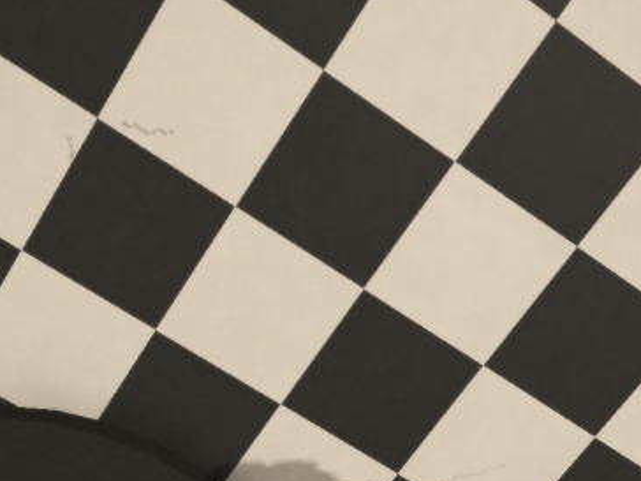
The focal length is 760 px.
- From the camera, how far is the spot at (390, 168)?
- Approximately 100 millimeters.
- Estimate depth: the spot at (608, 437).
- Approximately 111 millimeters.
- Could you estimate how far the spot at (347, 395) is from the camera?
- Approximately 108 millimeters.
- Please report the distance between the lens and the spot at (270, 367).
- Approximately 106 millimeters.
